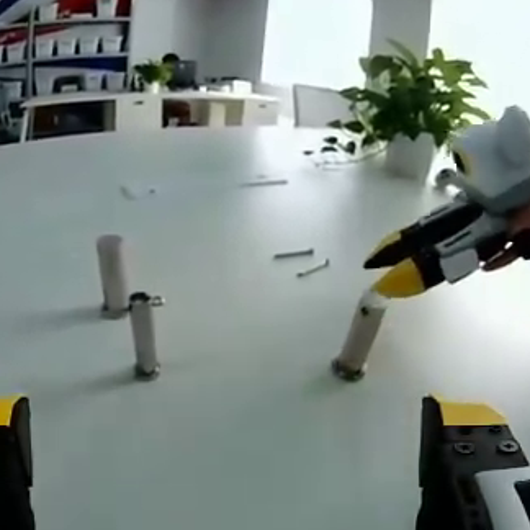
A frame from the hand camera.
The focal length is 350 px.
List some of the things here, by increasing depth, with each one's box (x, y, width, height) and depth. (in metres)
white cylinder: [129, 293, 31, 87]; 0.190 m
white cylinder: [332, 290, 56, 91]; 0.223 m
white cylinder: [97, 234, 32, 85]; 0.254 m
green potted plant: [322, 41, 167, 141]; 0.684 m
green potted plant: [134, 59, 38, 33]; 2.928 m
white storage bin: [34, 36, 20, 23]; 3.749 m
white storage bin: [56, 38, 21, 18]; 3.847 m
white storage bin: [34, 75, 22, 20]; 4.004 m
white storage bin: [105, 72, 21, 20]; 4.405 m

